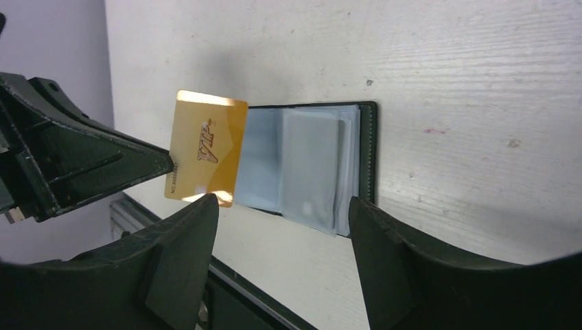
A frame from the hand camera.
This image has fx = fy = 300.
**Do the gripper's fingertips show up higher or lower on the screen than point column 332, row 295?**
higher

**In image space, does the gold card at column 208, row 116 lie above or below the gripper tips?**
above

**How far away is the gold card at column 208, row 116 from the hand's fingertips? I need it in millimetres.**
109mm

